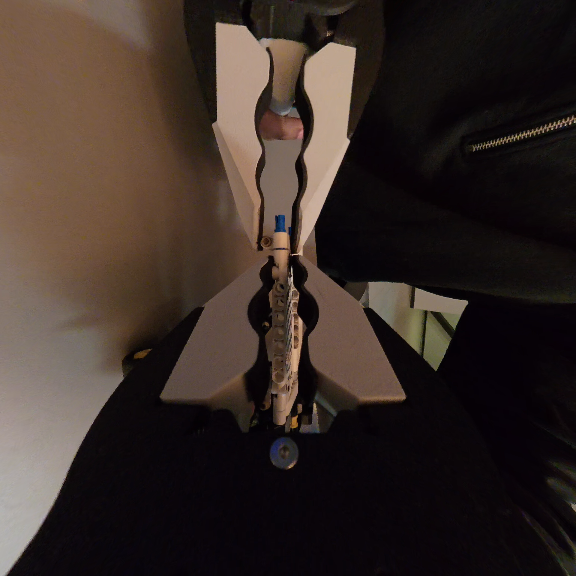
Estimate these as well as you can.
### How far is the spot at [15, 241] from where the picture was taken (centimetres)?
Around 11.5 centimetres.

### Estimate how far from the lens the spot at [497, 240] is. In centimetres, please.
Around 23.4 centimetres.

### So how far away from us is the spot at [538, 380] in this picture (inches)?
Around 9.2 inches.

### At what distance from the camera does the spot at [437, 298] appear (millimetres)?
Around 4302 millimetres.

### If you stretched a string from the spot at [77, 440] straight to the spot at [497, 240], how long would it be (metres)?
Around 0.367 metres.

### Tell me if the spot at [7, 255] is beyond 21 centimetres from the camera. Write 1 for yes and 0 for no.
0

